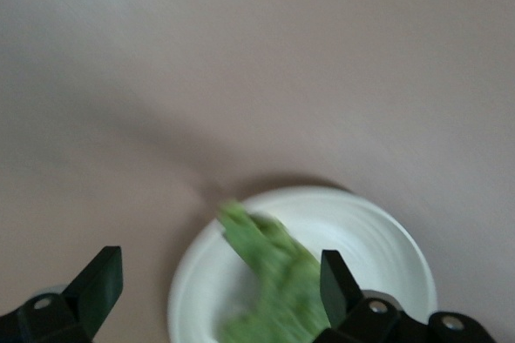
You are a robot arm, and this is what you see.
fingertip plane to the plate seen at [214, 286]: 8.6 cm
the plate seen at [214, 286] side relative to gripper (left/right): left
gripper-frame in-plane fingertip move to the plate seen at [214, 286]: 1.1 cm to the left, 5.8 cm down
